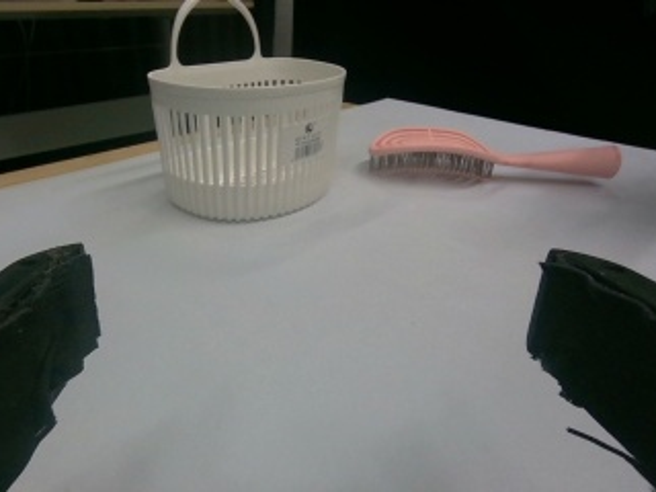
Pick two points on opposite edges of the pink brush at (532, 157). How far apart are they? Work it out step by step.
True size ≈ 22.5 cm
Opposite edges: (372, 147), (619, 163)
Size in the image = sqrt((619 - 372)^2 + (163 - 147)^2) = 248 px
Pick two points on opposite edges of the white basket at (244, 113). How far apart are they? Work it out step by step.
True size ≈ 13.9 cm
Opposite edges: (153, 101), (336, 123)
Size in the image = sqrt((336 - 153)^2 + (123 - 101)^2) = 184 px
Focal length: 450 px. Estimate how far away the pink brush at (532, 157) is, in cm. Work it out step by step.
Distance = focal length * true size / size in the image = 450 * 22.5 / 248 = 40.8 cm
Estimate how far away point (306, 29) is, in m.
1.54
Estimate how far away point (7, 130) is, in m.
1.59
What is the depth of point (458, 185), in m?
0.42
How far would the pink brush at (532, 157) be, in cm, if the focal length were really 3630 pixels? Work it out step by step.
Distance = focal length * true size / size in the image = 3630 * 22.5 / 248 = 329.3 cm
